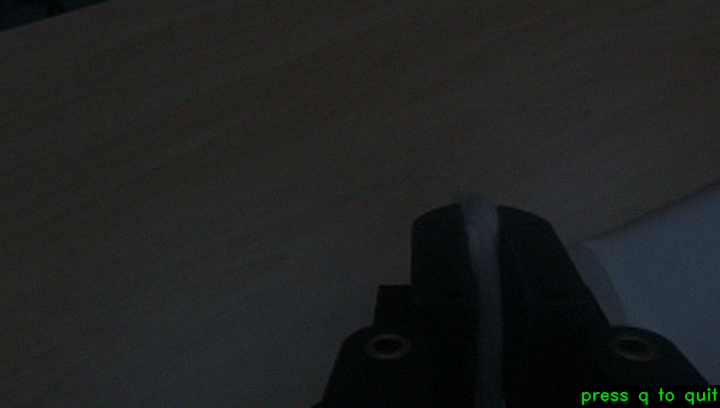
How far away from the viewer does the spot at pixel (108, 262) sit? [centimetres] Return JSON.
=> {"answer_cm": 26.3}
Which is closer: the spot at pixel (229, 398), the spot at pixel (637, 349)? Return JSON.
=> {"answer": "spot at pixel (637, 349)"}
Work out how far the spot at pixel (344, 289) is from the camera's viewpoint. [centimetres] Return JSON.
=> {"answer_cm": 25.2}
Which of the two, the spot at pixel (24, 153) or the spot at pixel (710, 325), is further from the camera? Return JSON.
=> {"answer": "spot at pixel (24, 153)"}
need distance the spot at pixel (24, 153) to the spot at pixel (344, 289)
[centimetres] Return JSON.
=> {"answer_cm": 17.3}
